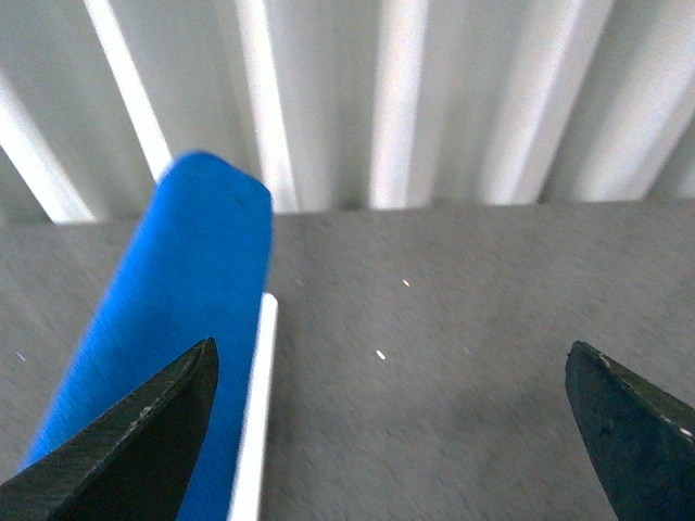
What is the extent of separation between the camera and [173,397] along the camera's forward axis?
79mm

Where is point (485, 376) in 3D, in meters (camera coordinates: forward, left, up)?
(0.412, -0.133, -0.104)

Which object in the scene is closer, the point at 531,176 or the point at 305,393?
the point at 305,393

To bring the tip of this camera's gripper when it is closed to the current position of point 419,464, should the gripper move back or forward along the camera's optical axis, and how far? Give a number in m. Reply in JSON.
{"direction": "forward", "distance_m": 0.252}

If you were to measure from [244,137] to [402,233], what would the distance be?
23.7 cm

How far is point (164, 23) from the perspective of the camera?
0.423 metres

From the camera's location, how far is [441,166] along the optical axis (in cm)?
57.9

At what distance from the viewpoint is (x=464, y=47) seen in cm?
46.5

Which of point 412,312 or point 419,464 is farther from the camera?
point 412,312

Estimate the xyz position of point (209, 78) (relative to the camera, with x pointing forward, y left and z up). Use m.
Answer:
(0.487, 0.156, 0.213)

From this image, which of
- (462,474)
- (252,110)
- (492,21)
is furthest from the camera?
(252,110)

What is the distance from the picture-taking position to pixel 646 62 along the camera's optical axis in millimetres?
489

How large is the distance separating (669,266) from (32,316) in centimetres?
74.1

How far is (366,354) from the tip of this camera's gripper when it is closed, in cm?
33.5

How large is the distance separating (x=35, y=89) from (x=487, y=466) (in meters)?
0.587

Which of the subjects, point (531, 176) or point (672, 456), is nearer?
point (672, 456)

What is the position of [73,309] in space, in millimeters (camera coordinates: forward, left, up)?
(476, 303, -48)

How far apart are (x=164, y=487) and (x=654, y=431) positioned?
8.8cm

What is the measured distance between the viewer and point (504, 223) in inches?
22.96

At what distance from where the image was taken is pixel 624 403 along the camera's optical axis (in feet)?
0.266

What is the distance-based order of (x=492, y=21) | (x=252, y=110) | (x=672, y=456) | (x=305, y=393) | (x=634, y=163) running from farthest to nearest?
(x=634, y=163) → (x=252, y=110) → (x=492, y=21) → (x=305, y=393) → (x=672, y=456)

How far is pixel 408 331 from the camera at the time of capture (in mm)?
450

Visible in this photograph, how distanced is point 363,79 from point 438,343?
0.305 meters

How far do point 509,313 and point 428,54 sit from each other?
0.288m

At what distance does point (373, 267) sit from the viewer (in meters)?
0.520

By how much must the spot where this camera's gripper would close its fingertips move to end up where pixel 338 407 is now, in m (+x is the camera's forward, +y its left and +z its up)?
(0.288, 0.017, -0.105)

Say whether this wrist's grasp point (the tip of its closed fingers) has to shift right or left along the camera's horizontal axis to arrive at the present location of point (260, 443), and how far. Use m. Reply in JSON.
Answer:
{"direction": "left", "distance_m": 0.081}
